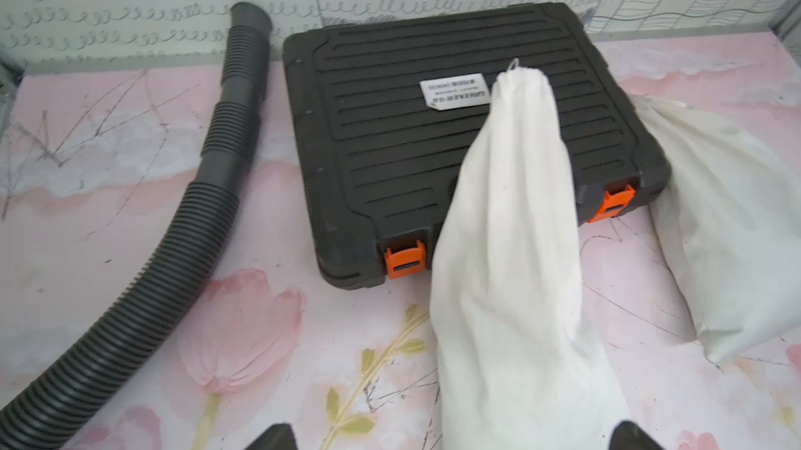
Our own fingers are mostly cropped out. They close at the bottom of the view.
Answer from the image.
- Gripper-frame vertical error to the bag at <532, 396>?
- 0.101m down
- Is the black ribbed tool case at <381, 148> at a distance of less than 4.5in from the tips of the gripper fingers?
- no
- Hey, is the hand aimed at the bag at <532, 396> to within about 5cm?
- no
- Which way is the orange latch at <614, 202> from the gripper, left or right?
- right
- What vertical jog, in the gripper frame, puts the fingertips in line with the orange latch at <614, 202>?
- 0.035m down
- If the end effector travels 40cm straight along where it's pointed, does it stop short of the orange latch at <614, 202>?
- no
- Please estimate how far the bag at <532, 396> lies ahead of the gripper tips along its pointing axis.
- ~0.102m
